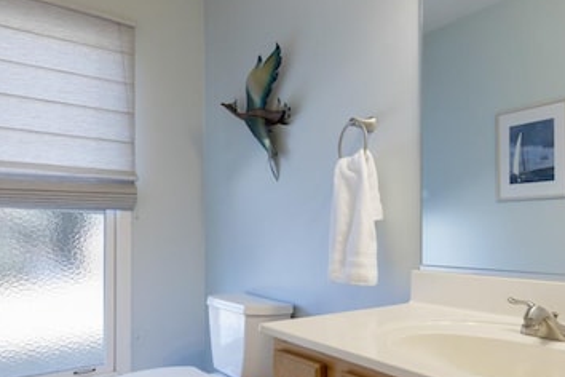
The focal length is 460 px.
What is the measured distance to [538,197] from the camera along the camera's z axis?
3.76 ft

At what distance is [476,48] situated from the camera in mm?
1325

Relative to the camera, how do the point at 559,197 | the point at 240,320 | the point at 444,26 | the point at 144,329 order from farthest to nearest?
the point at 144,329
the point at 240,320
the point at 444,26
the point at 559,197

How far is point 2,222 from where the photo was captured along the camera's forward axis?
220cm

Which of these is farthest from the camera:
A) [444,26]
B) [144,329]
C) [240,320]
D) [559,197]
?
[144,329]

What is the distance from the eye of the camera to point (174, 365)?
248 centimetres

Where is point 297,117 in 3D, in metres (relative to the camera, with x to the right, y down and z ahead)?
(0.07, -0.28, 1.93)

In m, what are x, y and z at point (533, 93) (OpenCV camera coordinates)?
(0.65, -0.24, 1.18)

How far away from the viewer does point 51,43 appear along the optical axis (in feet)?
7.67

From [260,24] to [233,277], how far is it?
1.22m

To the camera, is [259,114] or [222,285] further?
[222,285]

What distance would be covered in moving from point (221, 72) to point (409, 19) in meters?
1.32

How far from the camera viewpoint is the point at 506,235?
1189 millimetres

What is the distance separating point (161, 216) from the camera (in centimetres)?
254

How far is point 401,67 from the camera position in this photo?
1.47 meters

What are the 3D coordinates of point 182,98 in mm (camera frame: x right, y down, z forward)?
(-540, -482, 2670)

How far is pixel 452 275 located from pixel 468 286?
58mm

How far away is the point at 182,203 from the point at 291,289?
977 millimetres

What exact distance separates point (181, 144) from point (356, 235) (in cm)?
153

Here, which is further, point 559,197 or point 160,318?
point 160,318

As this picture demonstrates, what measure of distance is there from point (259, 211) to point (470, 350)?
1304 mm

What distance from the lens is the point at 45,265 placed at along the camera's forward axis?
2260 millimetres
